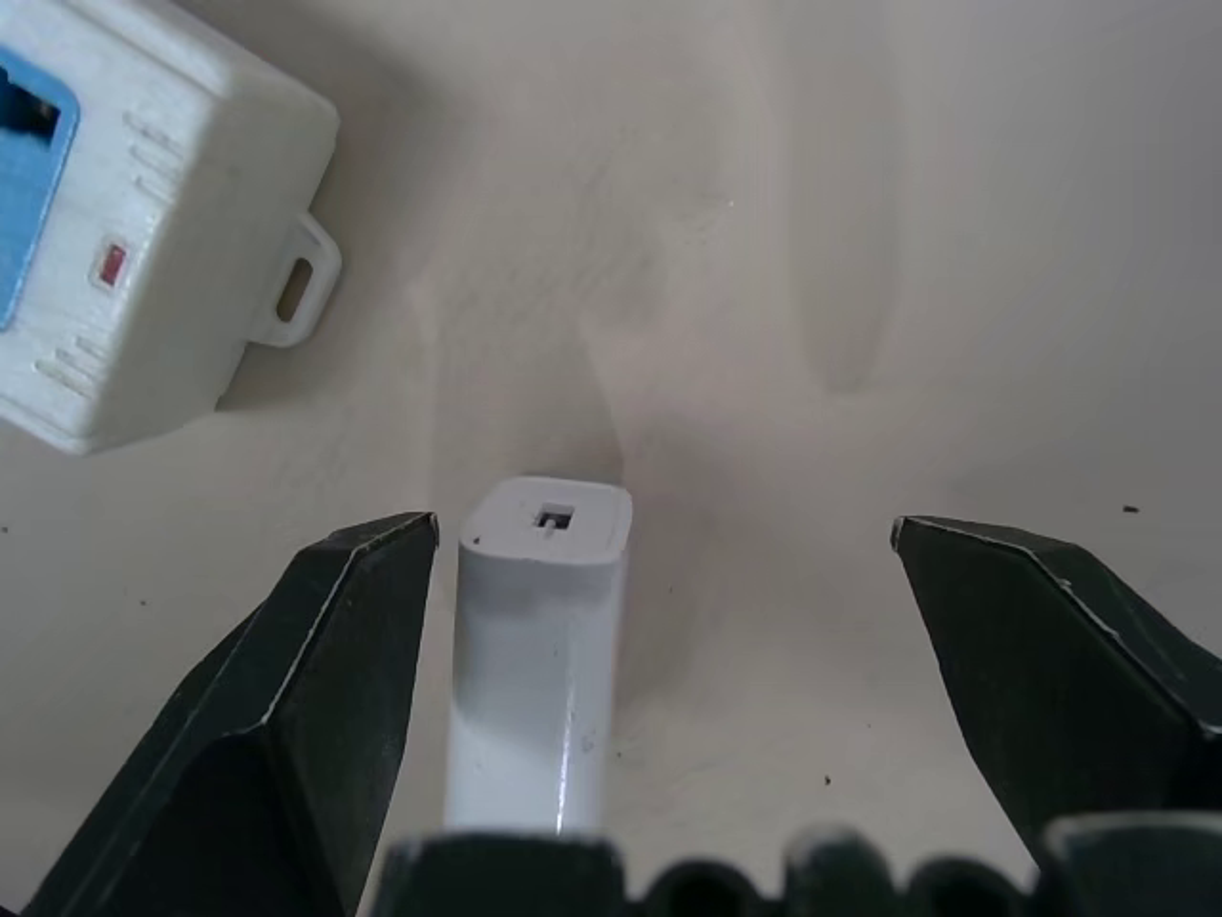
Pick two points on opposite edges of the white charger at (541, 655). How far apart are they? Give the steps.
Real size ≈ 2.2 cm
Edge pixels: (454, 650), (616, 661)
Size in the image = √((616 - 454)² + (661 - 650)²) = 162 px
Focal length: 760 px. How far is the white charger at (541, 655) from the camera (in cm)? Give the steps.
Distance from the camera = focal length × real size / size in the image = 760 × 2.2 / 162 = 10.3 cm
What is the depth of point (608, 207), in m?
0.12
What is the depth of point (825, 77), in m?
0.12
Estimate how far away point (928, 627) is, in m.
0.10
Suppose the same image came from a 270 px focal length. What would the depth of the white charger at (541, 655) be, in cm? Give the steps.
Distance from the camera = focal length × real size / size in the image = 270 × 2.2 / 162 = 3.7 cm
